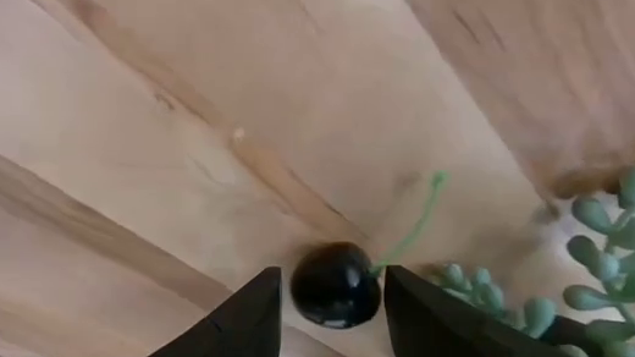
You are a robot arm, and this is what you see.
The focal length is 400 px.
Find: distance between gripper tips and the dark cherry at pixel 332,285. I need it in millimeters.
3 millimeters
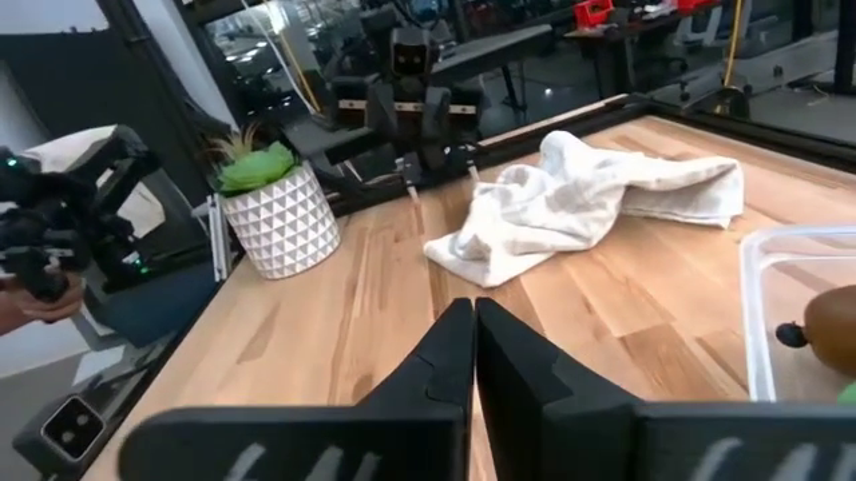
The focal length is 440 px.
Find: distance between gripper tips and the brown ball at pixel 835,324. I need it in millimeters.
221 millimeters
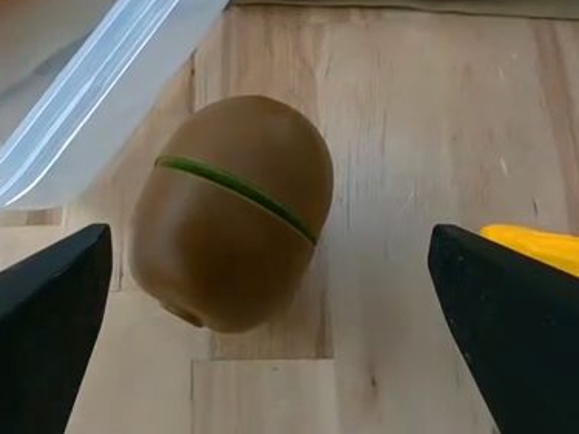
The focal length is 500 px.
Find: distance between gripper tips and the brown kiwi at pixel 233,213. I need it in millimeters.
19 millimeters
